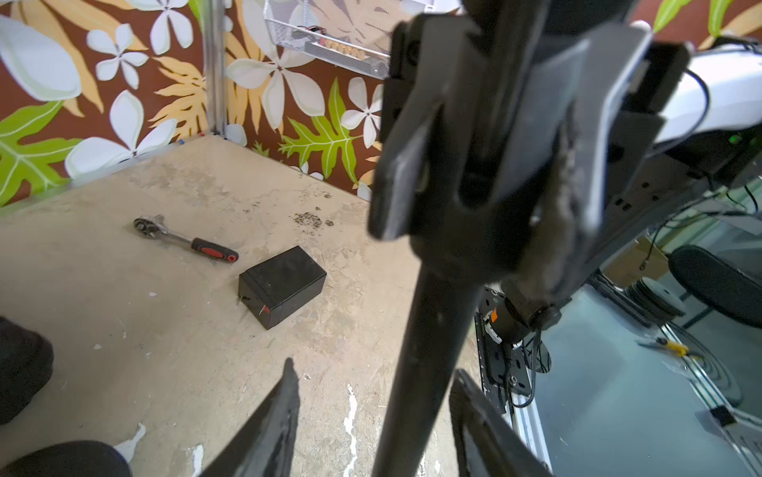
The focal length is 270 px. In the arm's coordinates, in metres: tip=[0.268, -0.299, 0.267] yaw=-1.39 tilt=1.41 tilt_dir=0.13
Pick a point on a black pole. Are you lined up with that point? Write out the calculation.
Black pole: pixel (425, 351)
Going straight down, the gripper lands at: (378, 385)
Gap right in the image ≈ 0.003 m
Gap up in the image ≈ -0.007 m, ignoring height (the point only appears above the landing spot because of the viewpoint)
Image right, in the arm's axes = (cos(yaw), sin(yaw)) = (cos(-1.39), sin(-1.39)) = (0.180, -0.984)
Image up, in the arm's axes = (-sin(yaw), cos(yaw)) = (0.984, 0.180)
Move = gap right × image right + gap up × image up = 0.003 × (0.180, -0.984) + (-0.007) × (0.984, 0.180) = (-0.006, -0.004) m
Target = tip + move = (0.268, -0.299) + (-0.006, -0.004) = (0.262, -0.303) m
Distance to move = √((-0.006)² + (-0.004)²) = 0.007 m
Lined up (within 0.02 m)? 0.007 < 0.02, so yes
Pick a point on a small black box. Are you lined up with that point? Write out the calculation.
Small black box: pixel (282, 284)
Going straight down, the gripper lands at: (378, 385)
Gap right in the image ≈ -0.074 m
Gap up in the image ≈ 0.209 m
Image right, in the arm's axes = (cos(yaw), sin(yaw)) = (cos(-1.39), sin(-1.39)) = (0.180, -0.984)
Image up, in the arm's axes = (-sin(yaw), cos(yaw)) = (0.984, 0.180)
Move = gap right × image right + gap up × image up = -0.074 × (0.180, -0.984) + 0.209 × (0.984, 0.180) = (0.192, 0.110) m
Target = tip + move = (0.268, -0.299) + (0.192, 0.110) = (0.460, -0.189) m
Distance to move = √(0.192² + 0.110²) = 0.221 m
Lined up (within 0.02 m)? 0.221 ≥ 0.02, so no
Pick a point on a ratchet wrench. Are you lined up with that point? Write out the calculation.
Ratchet wrench: pixel (185, 240)
Going straight down, the gripper lands at: (378, 385)
Gap right in the image ≈ -0.234 m
Gap up in the image ≈ 0.277 m
Image right, in the arm's axes = (cos(yaw), sin(yaw)) = (cos(-1.39), sin(-1.39)) = (0.180, -0.984)
Image up, in the arm's axes = (-sin(yaw), cos(yaw)) = (0.984, 0.180)
Move = gap right × image right + gap up × image up = -0.234 × (0.180, -0.984) + 0.277 × (0.984, 0.180) = (0.230, 0.280) m
Target = tip + move = (0.268, -0.299) + (0.230, 0.280) = (0.498, -0.019) m
Distance to move = √(0.230² + 0.280²) = 0.362 m
Lined up (within 0.02 m)? 0.362 ≥ 0.02, so no
